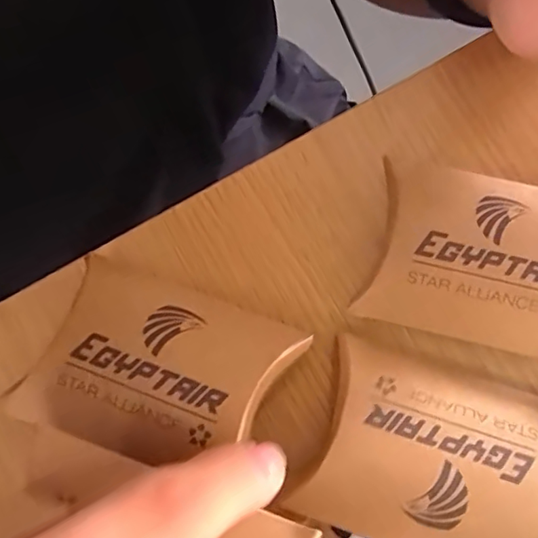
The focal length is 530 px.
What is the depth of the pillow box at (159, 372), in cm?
16.4
